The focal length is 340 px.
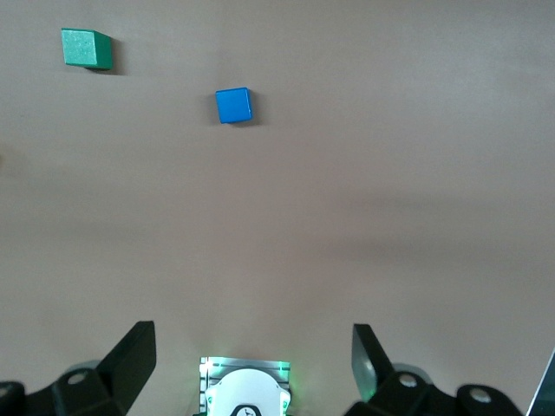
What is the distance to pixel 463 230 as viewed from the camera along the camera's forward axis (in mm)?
645

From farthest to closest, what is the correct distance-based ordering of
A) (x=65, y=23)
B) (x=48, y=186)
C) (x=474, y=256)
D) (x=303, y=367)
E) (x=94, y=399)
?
(x=303, y=367)
(x=474, y=256)
(x=48, y=186)
(x=65, y=23)
(x=94, y=399)

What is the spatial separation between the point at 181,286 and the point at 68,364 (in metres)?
0.328

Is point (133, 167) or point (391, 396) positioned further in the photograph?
point (133, 167)

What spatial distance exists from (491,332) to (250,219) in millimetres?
572

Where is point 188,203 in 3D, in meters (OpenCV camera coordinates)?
(-0.169, -0.012, 0.621)

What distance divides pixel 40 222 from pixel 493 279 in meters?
0.898

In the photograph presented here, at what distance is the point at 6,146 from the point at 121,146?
20.4 centimetres

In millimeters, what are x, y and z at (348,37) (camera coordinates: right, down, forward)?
(111, -279, 541)

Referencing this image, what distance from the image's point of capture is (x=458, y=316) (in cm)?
70.2

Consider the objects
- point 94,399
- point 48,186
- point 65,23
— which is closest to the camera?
point 94,399

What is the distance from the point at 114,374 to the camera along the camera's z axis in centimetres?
11.3

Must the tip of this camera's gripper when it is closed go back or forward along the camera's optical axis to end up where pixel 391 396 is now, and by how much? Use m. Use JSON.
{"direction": "back", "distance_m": 0.066}

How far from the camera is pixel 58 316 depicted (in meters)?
0.692

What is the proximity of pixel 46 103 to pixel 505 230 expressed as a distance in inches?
34.15

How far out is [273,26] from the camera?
0.535m

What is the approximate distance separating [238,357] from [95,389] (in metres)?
0.680

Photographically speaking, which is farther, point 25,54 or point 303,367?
point 303,367

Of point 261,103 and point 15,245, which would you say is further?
point 15,245

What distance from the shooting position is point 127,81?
0.557 meters

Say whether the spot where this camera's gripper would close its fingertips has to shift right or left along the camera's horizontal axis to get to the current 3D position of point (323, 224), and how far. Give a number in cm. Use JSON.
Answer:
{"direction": "right", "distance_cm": 9.5}

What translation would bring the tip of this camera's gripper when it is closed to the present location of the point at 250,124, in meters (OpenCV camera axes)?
(-0.040, -0.207, 0.417)

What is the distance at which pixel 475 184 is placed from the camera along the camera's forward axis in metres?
0.617

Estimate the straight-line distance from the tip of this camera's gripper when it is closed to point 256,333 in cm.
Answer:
58.3

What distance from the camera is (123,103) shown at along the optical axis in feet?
1.863

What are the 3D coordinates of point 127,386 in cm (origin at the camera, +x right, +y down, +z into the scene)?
(-5.5, 6.5, 12.1)

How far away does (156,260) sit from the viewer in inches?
25.80
